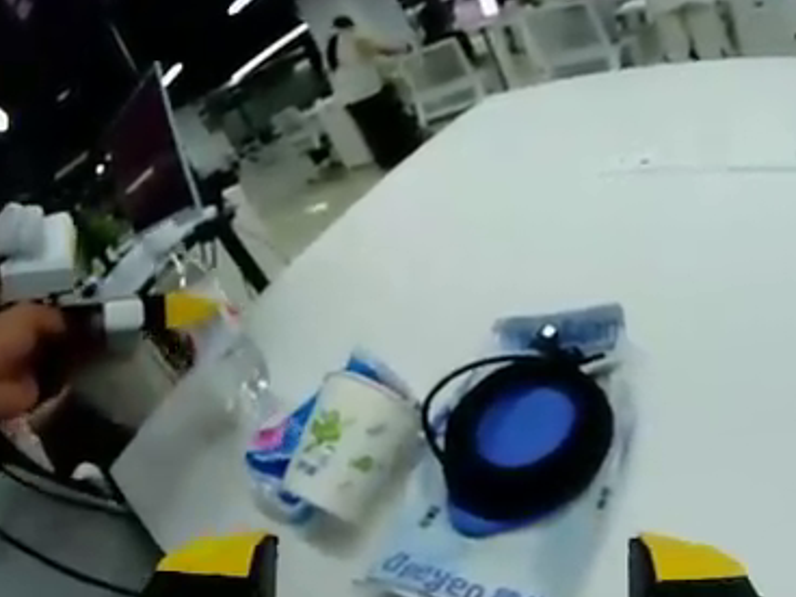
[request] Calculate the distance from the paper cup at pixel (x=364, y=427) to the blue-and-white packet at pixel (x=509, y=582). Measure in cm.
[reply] Around 12.3 centimetres, point to point.
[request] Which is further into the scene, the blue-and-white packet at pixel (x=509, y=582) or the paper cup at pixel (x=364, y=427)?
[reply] I think the paper cup.
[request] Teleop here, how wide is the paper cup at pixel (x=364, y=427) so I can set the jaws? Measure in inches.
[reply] 2.3 inches or so.
